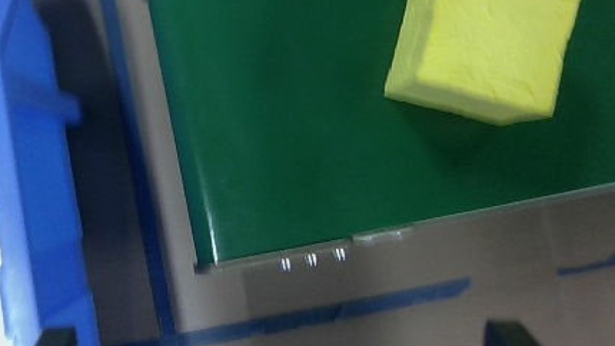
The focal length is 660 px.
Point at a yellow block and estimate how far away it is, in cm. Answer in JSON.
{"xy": [484, 36], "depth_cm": 29.0}
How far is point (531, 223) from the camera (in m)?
0.397
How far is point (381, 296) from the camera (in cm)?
39.8
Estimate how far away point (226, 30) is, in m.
0.347
